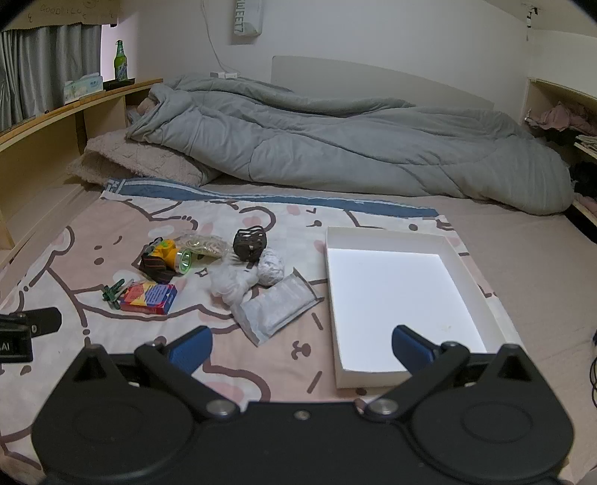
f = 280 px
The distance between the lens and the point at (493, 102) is 1066 mm.
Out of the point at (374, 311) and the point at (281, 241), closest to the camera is the point at (374, 311).
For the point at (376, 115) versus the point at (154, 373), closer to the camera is the point at (154, 373).
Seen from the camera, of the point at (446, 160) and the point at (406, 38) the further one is the point at (406, 38).
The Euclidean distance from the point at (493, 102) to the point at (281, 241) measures 1432 mm.
